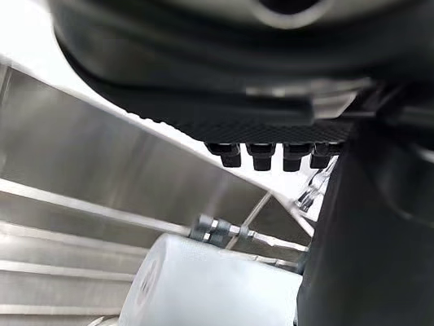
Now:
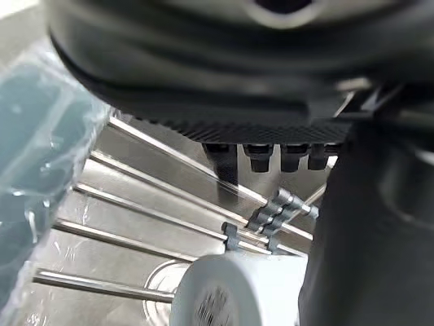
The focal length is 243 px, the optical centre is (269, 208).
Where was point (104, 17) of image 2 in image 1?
on the gripper
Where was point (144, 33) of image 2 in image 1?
on the gripper
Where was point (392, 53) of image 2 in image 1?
on the gripper
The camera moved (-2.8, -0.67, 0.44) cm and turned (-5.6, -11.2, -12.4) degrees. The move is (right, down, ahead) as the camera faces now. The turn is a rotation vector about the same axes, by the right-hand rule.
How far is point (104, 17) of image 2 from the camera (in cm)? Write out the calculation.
Match in image 1: it moves with the camera, so can't triangulate
Depth by eye ≈ 4.3 cm
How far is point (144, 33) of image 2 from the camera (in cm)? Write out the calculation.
Match in image 1: it moves with the camera, so can't triangulate
Depth by eye ≈ 4.4 cm
